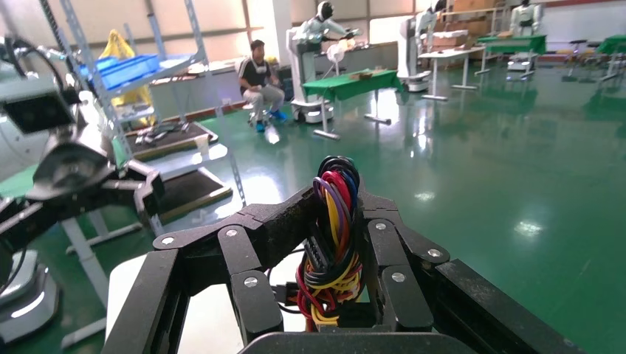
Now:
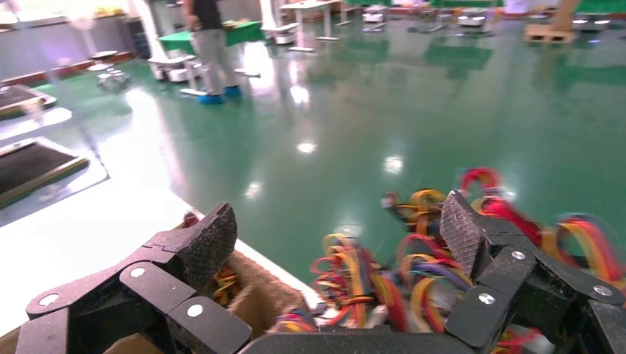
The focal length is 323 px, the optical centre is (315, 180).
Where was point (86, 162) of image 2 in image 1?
[230, 192]
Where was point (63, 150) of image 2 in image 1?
[215, 179]
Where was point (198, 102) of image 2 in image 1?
[326, 143]
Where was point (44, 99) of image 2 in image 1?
[211, 136]
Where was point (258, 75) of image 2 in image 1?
[388, 121]
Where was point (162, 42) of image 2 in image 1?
[304, 87]
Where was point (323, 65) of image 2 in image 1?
[455, 114]
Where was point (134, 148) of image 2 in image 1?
[268, 181]
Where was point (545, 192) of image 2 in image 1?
out of view
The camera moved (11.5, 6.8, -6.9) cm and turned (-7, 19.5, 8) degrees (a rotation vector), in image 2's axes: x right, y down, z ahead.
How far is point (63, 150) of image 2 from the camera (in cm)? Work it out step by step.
Same point in image 1: (215, 179)
Lens distortion: small
Corrected for the turn = (215, 179) rotated by (7, -19.5, -8) degrees = (71, 161)
Shift in y = 161 − 150 = 11 px
Pixels from centre = 161 − 180 = -19 px
Depth = (focal length × move down − pixels from centre × move ahead) ÷ shift = (323 × 6.8 − (-19) × (-6.9)) ÷ 11 = (2196.4 − 131.1) ÷ 11 = 2065.3 ÷ 11 = 187.8 cm
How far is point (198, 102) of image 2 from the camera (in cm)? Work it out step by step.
Same point in image 1: (326, 143)
Lens distortion: small
Corrected for the turn = (326, 143) rotated by (7, -19.5, -8) degrees = (203, 106)
Shift in x = 203 − 198 = 5 px, too small to triangulate
Estimated depth ≈ 372.3 cm
